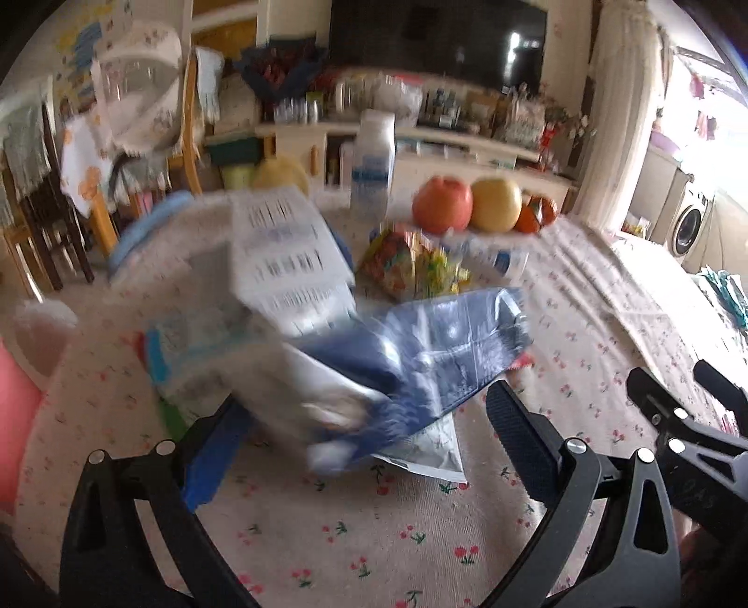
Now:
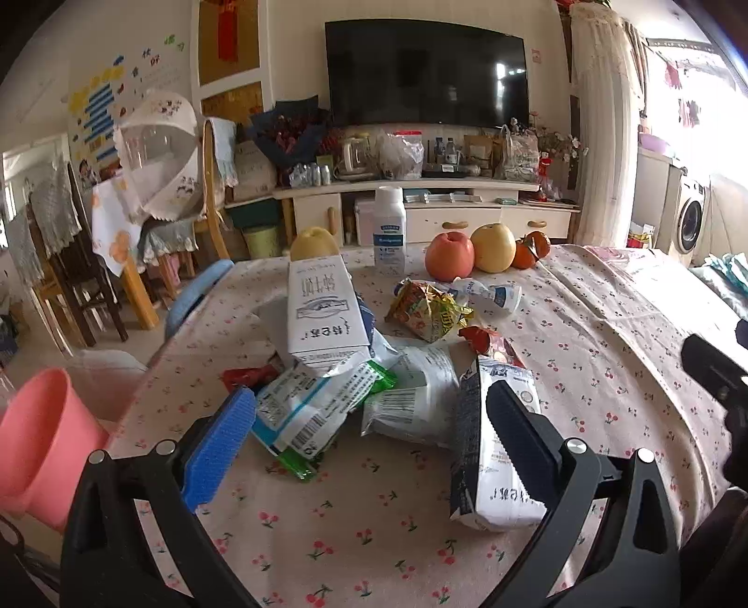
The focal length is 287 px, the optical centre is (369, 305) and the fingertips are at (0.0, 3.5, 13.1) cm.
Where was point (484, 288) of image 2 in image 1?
[481, 249]
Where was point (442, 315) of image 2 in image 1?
[429, 277]
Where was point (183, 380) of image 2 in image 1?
[108, 338]
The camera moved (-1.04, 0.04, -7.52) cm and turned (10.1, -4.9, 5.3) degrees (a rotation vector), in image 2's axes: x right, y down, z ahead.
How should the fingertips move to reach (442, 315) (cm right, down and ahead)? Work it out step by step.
Match in image 1: (429, 277)
Lens distortion: small
With the camera's turn undone = (429, 277) rotated by (-10.1, 4.9, -5.3) degrees = (454, 321)
Disparity in x = 454 - 442 = 12 px
Pixels from centre = 454 - 369 = 85 px
Depth = (focal length × move right - pixels from centre × move ahead) / disparity = (287 × (-1.04) - 85 × (-7.52)) / 12 = (-298.48 - (-639.2)) / 12 = 340.72 / 12 = 28.4 cm
Right of the camera ≈ 7.4 cm
Down from the camera ≈ 1.1 cm
From the fingertips = (right, down, depth) - fingertips = (7.4, 1.1, 28.4) - (0.0, 3.5, 13.1) = (7.4, -2.4, 15.3) cm
Would closing now pinch that exact spot? no
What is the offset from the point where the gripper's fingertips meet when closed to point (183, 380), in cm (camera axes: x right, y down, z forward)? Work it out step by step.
Match in image 1: (108, 338)
Lens distortion: too large to triangulate
Depth ≈ 26.7 cm
Right of the camera ≈ -21.0 cm
Down from the camera ≈ 8.5 cm
From the fingertips = (right, down, depth) - fingertips = (-21.0, 8.5, 26.7) - (0.0, 3.5, 13.1) = (-21.0, 5.0, 13.6) cm
Would closing now pinch that exact spot? no
